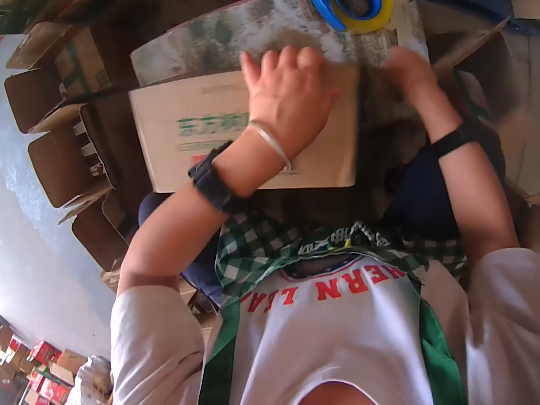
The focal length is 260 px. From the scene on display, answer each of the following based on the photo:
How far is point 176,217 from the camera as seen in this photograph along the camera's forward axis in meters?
0.246

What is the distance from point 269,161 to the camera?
240mm

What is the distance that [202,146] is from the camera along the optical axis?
347mm

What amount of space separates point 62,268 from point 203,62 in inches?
60.26

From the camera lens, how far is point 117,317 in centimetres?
22.0

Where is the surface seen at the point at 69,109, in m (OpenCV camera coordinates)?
(-0.359, -0.169, 0.349)

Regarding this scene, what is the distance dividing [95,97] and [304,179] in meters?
0.467

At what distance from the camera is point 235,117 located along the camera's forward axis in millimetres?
323

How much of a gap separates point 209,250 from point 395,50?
43.3 cm

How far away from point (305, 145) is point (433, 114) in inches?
7.06

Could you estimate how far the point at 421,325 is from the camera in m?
0.163

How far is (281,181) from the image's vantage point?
1.161 feet

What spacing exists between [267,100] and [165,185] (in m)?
0.220

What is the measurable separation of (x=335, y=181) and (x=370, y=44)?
0.292 meters

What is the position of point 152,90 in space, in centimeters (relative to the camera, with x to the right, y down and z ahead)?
(-15.2, -14.8, 29.8)

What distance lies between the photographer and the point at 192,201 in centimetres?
24.5

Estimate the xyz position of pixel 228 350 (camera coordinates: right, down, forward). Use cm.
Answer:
(-3.2, 11.9, 18.5)

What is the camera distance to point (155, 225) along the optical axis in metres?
0.257
